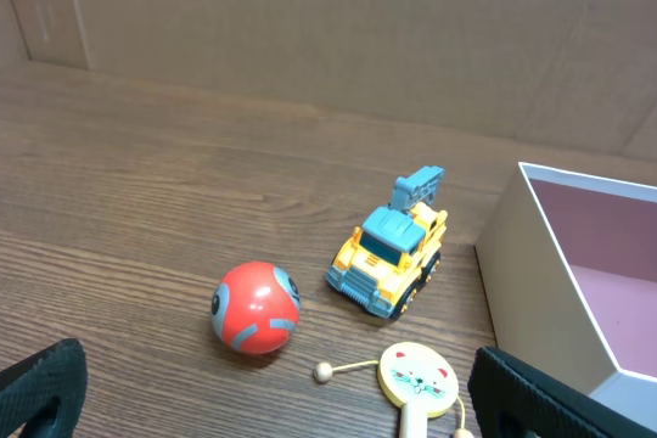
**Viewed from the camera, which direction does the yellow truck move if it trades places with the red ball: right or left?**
Left.

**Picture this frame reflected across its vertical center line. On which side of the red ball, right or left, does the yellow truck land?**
Left.

